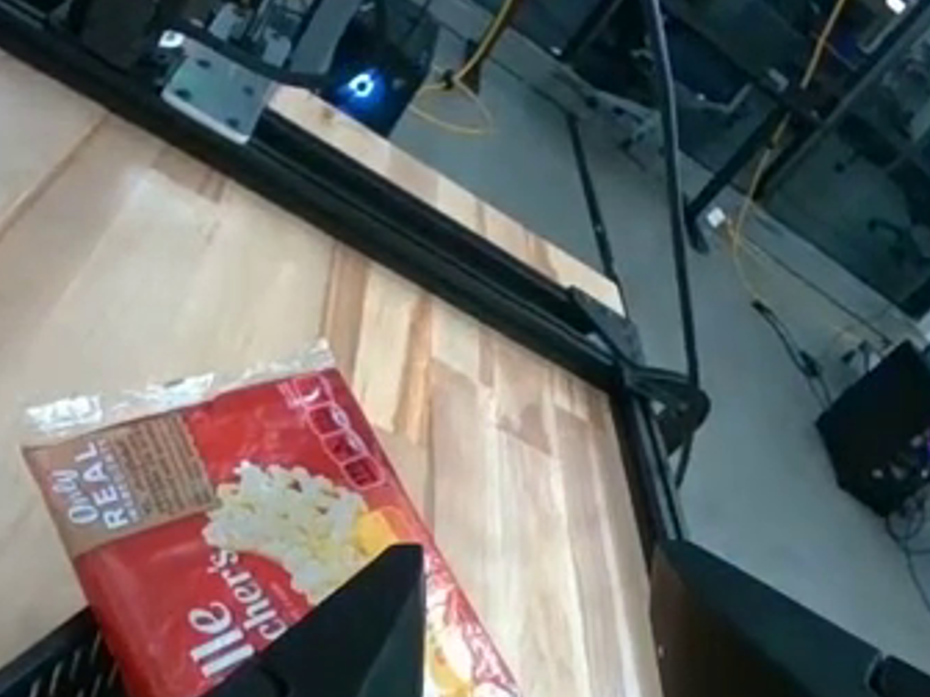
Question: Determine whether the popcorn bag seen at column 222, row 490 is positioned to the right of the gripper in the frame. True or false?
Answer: False

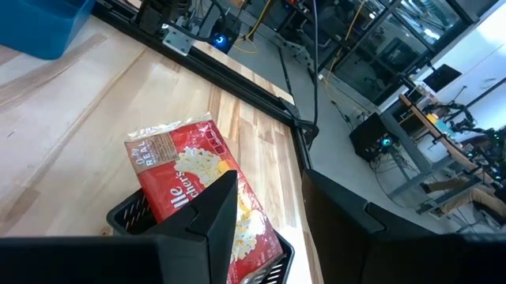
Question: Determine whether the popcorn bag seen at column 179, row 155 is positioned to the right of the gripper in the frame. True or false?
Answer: False

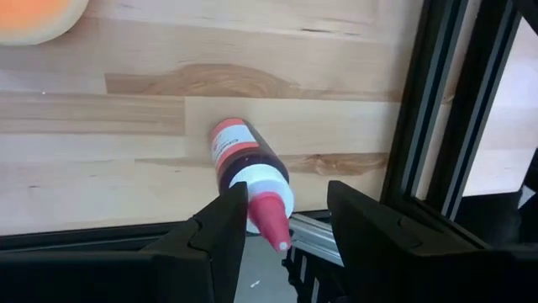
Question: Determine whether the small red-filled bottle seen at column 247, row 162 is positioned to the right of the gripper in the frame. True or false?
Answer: False

